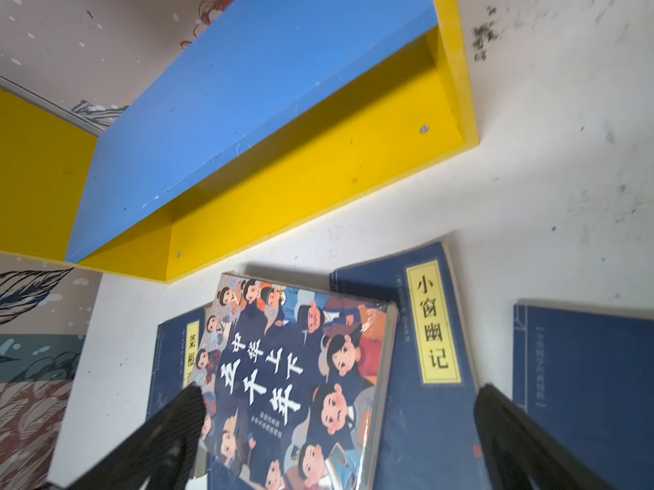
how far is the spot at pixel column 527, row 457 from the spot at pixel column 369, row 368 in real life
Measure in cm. ~16.6 centimetres
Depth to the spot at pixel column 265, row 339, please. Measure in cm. ~29.7 centimetres
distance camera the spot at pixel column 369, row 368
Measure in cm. ~22.7 centimetres
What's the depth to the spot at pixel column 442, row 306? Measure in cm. ~22.5 centimetres
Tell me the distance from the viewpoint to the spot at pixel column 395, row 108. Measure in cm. ~31.3 centimetres
